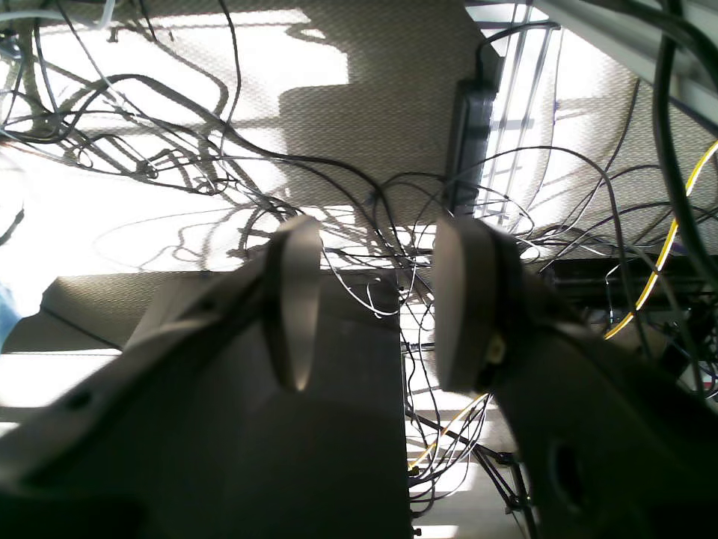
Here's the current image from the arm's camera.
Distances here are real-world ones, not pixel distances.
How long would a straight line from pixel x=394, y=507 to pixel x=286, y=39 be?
59.2 centimeters.
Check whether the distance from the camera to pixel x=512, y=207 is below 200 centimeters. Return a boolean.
True
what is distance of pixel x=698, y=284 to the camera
75.3 centimeters.
